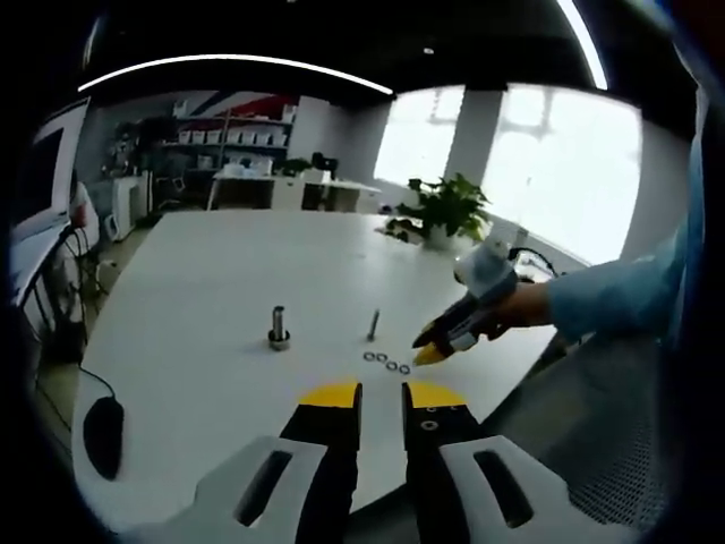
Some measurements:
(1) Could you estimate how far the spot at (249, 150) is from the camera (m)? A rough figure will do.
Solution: 4.2 meters.
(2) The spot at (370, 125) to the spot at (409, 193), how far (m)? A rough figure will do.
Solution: 2.1 meters.
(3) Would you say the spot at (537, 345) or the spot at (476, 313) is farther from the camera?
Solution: The spot at (537, 345).
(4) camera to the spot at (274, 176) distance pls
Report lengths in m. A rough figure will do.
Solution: 2.9 meters.
